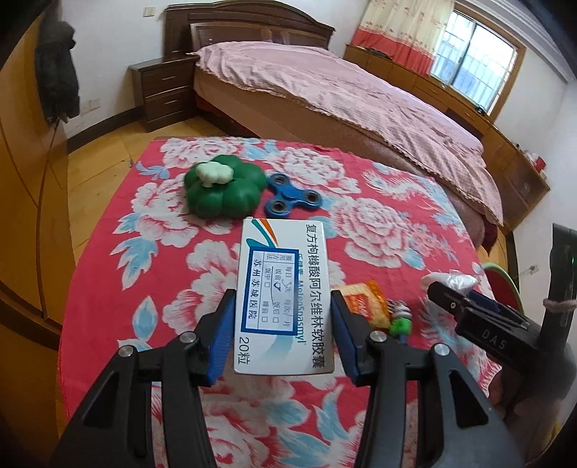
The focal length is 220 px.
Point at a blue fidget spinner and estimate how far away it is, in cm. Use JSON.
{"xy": [279, 207], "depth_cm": 24.4}
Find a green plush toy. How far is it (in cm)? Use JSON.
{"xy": [223, 187], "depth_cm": 21.3}
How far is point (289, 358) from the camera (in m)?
0.10
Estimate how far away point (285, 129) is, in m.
0.93
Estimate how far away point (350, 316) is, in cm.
9.2
